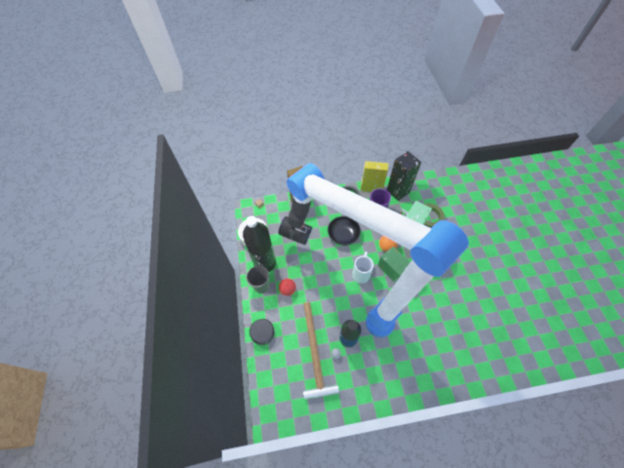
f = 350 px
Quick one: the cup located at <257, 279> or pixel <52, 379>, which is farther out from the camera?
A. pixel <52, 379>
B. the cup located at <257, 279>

A.

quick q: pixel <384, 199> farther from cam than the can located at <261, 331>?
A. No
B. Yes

B.

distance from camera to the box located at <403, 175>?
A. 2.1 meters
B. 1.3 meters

B.

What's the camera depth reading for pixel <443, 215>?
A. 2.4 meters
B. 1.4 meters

B.

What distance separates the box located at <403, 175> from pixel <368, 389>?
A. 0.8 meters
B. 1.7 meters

A.

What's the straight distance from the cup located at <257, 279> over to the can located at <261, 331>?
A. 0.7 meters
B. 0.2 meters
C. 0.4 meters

B.

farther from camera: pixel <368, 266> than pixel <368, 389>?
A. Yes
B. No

A.

